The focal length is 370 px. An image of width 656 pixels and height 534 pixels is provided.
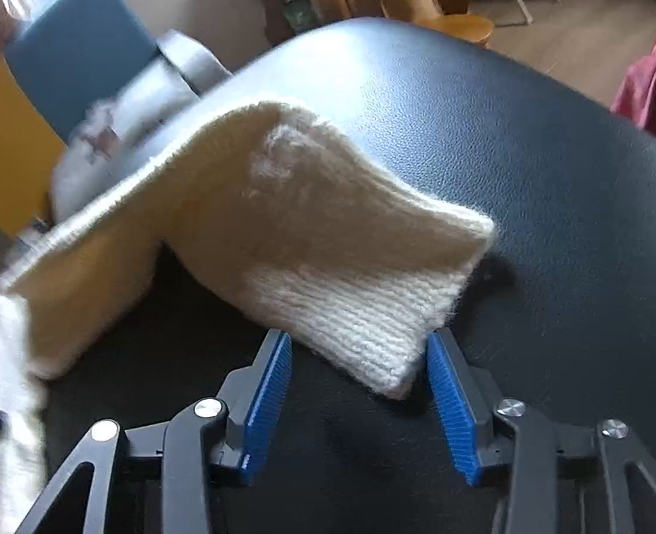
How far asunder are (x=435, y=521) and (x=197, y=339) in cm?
13.1

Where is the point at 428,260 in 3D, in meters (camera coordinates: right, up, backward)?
(0.036, 0.002, -0.129)

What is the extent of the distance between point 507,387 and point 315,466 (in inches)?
2.80

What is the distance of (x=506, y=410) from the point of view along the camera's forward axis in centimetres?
6.9

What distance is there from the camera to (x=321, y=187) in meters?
0.136

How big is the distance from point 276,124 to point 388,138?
0.238 feet

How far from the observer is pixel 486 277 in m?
0.126

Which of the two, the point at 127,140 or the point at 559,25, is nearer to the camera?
the point at 127,140

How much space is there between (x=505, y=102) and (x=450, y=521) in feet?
0.639

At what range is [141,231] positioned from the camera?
0.170 m

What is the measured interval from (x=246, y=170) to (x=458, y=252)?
93mm

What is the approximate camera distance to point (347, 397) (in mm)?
125

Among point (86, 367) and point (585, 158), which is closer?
point (585, 158)

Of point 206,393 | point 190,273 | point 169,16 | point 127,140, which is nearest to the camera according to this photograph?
point 206,393

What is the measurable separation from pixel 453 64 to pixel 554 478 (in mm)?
233

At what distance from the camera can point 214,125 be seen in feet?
0.457

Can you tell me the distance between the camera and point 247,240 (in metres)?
0.157

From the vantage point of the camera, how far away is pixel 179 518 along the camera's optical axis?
0.046 m

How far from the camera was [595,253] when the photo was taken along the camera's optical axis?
0.110 metres

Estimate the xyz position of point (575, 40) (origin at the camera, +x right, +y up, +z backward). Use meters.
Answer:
(0.888, 0.819, -0.909)

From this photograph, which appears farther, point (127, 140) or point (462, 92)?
point (127, 140)

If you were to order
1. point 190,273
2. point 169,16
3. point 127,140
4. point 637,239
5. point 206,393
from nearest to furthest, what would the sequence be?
point 637,239, point 206,393, point 190,273, point 127,140, point 169,16

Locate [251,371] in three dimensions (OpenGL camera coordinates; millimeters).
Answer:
(-20, -27, -92)
